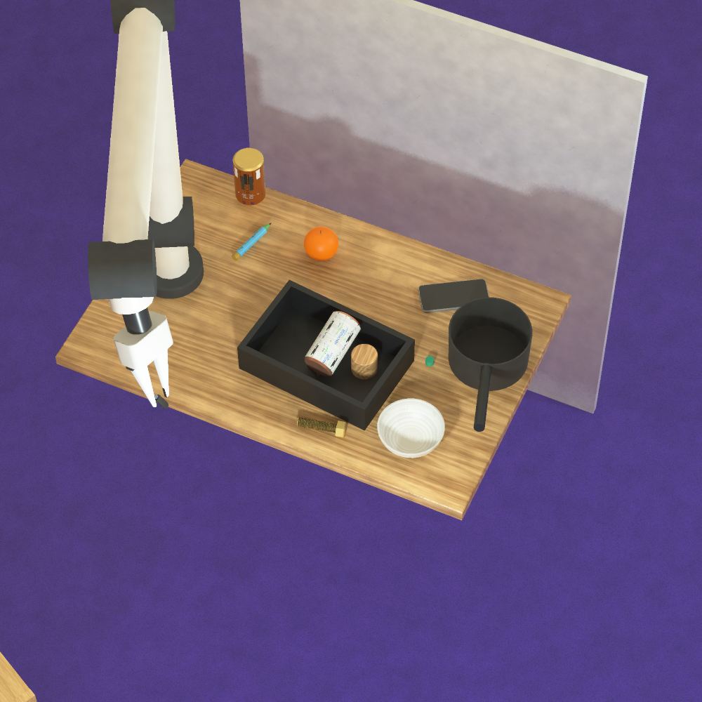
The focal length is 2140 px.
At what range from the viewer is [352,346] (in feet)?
14.535

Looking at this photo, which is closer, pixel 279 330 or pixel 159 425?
pixel 279 330

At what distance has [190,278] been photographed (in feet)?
14.747

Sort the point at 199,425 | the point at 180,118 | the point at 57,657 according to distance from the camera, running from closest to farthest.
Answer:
1. the point at 57,657
2. the point at 199,425
3. the point at 180,118

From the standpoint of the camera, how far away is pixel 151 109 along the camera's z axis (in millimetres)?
3899

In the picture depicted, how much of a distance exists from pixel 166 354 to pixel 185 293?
1.925 feet

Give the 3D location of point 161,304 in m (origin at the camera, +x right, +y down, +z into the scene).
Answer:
(-0.398, -0.098, 4.500)

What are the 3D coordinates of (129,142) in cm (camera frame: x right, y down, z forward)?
(-39.8, -37.4, 385.1)

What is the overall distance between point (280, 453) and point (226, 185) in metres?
0.886

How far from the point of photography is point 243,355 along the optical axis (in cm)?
435.3

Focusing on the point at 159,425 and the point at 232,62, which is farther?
the point at 232,62

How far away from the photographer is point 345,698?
16.164ft

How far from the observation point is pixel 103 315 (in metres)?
4.484

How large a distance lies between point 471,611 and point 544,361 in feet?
2.180

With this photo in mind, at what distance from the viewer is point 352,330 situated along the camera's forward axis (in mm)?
4332

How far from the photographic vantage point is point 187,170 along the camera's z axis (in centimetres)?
471.1

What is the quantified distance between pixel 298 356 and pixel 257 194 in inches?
16.49

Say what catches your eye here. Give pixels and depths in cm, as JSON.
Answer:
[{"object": "can", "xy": [249, 176], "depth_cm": 456.9}, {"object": "bolt", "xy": [324, 426], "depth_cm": 429.4}]
